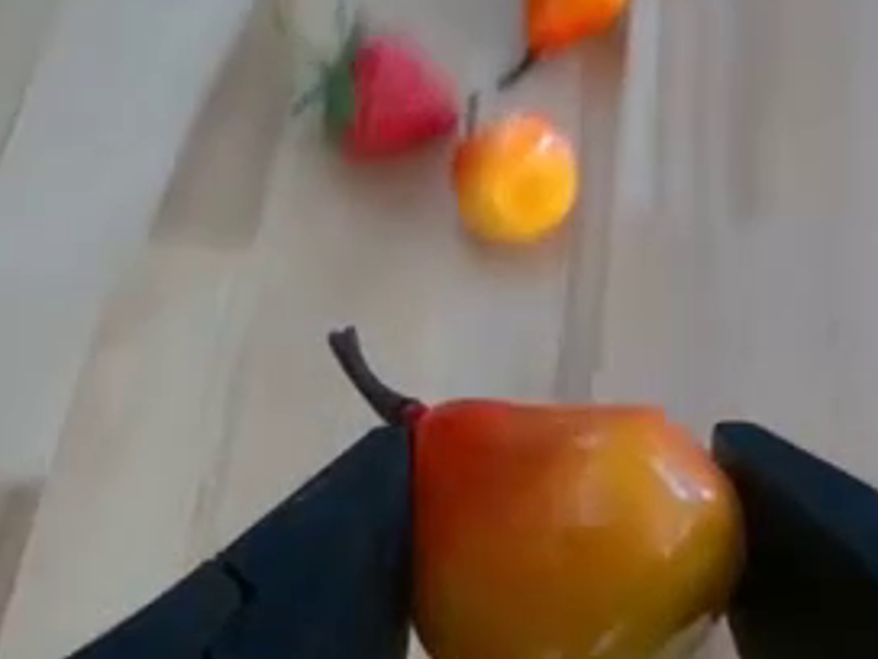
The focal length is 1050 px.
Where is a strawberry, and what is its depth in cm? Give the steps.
Pixel: (382, 92)
Opposite edges: (335, 56), (422, 143)
Span in pixels = √((422 - 335)² + (143 - 56)²) = 123 px
True span ≈ 3.2 cm
Depth = focal length × true span / span in pixels = 1050 × 3.2 / 123 = 27.3 cm
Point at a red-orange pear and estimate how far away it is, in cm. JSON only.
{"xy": [576, 502], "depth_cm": 8.6}
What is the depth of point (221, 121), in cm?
30.0
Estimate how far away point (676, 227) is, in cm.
27.2
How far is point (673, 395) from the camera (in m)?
0.253
